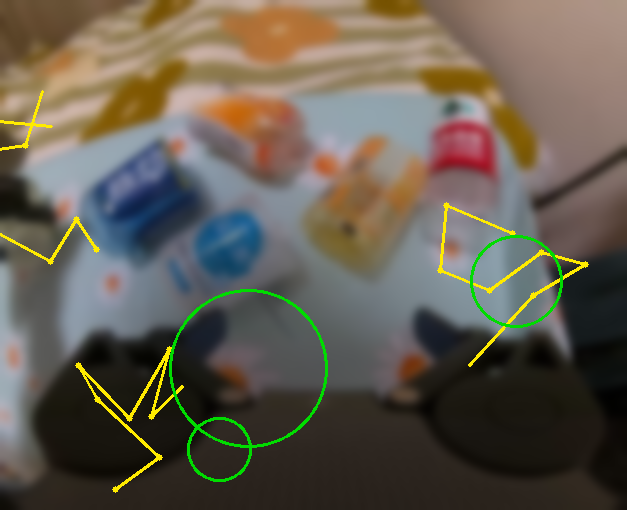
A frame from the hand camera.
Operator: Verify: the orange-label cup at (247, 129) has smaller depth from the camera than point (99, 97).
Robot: yes
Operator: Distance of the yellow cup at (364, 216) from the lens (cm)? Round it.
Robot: approx. 17cm
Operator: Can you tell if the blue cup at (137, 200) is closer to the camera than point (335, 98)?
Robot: yes
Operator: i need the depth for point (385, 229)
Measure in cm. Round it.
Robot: approx. 17cm
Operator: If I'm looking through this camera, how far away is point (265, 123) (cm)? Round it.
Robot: approx. 19cm
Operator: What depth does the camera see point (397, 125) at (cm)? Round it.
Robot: approx. 26cm
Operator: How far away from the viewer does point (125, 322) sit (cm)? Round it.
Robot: approx. 19cm
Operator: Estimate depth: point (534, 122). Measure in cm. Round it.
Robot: approx. 55cm
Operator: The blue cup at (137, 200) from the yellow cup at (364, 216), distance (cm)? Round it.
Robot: approx. 15cm
